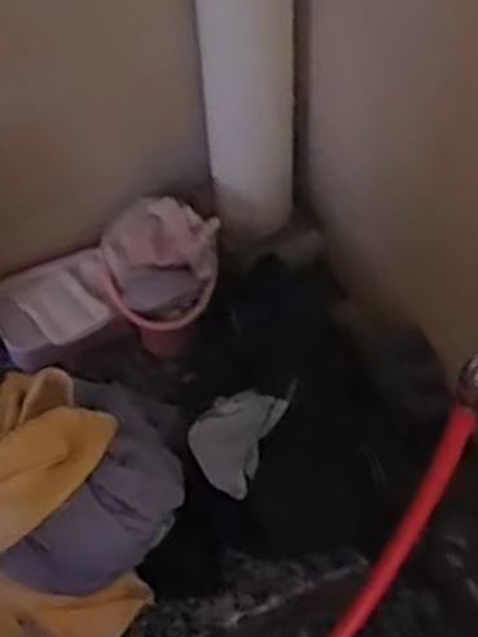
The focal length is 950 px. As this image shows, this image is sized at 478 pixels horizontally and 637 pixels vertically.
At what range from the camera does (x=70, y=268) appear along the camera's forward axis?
0.93 m

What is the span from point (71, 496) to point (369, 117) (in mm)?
433

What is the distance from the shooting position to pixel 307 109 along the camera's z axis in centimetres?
85.4

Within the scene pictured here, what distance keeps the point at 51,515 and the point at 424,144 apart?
0.47 m

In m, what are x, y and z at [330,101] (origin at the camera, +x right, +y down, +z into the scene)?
(0.079, -0.180, 0.850)

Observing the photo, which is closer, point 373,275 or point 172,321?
point 172,321

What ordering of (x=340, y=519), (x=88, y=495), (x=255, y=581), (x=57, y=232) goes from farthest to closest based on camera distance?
(x=57, y=232) > (x=255, y=581) > (x=340, y=519) > (x=88, y=495)

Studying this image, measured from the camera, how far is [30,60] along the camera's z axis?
0.78m

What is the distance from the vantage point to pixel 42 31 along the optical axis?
0.77 meters

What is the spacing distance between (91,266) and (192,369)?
14.0 cm

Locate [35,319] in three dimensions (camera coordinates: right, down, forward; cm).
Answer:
(-18.6, 0.3, 90.2)

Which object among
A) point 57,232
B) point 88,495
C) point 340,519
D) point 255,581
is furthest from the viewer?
point 57,232

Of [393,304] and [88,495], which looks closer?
[88,495]

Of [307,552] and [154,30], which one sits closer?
[307,552]

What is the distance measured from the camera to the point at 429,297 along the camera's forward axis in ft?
3.12

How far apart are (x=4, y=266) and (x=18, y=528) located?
0.37 metres

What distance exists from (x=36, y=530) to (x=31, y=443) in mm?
57

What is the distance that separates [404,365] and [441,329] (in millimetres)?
187

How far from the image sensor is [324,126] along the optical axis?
86.4 centimetres

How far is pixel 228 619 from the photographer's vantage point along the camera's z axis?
29.35 inches

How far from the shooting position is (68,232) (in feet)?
3.02

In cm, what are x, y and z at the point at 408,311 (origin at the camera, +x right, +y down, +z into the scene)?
(17.1, -0.6, 96.3)

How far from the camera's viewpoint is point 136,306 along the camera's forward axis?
853 mm
